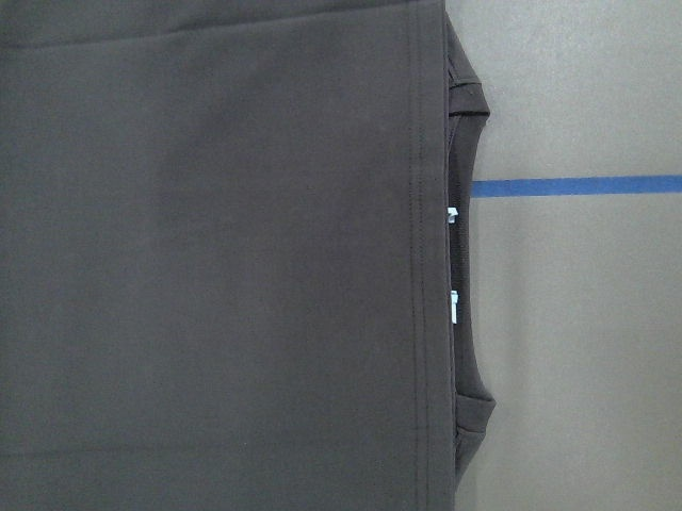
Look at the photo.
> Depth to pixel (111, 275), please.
32.3cm or so.
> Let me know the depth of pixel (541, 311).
About 28.2cm from the camera.
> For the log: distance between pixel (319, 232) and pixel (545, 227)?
About 13.2cm apart.
